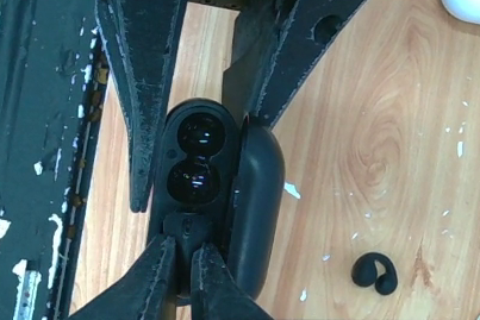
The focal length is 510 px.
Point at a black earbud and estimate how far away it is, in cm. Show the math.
Location: (367, 277)
Opposite edges: (355, 263), (397, 280)
Apparent size = √((397 - 355)² + (280 - 263)²) = 45 px
Actual size ≈ 2.6 cm
Distance from the camera = focal length × actual size / apparent size = 510 × 2.6 / 45 = 29.5 cm
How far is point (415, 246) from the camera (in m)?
0.299
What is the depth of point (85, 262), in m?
0.309
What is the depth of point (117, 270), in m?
0.308
